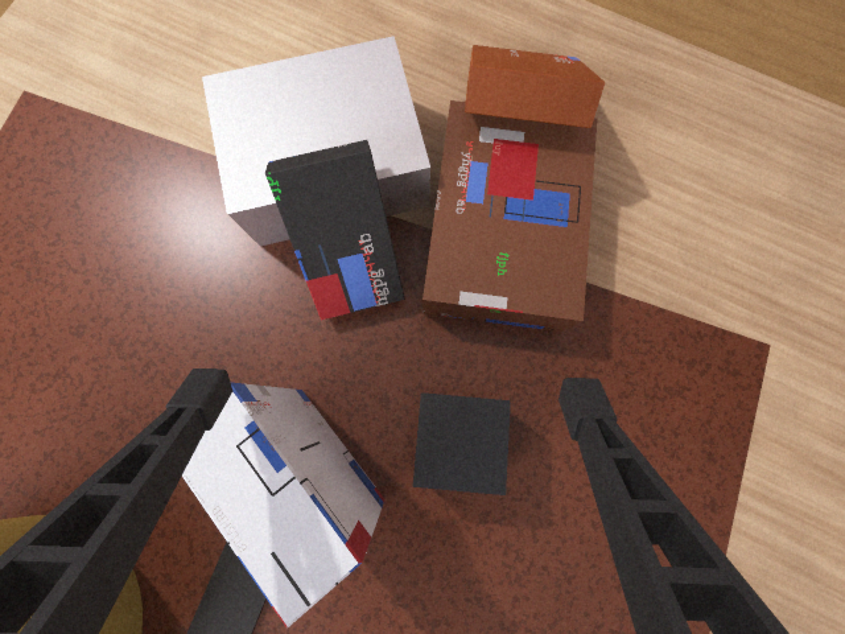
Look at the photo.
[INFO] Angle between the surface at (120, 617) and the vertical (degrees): 7
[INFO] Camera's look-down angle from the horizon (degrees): 79
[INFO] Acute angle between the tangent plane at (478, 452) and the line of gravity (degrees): 90
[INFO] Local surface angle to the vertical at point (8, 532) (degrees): 4
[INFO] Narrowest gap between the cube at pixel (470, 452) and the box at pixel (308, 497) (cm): 1.9
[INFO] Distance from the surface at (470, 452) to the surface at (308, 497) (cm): 7.5
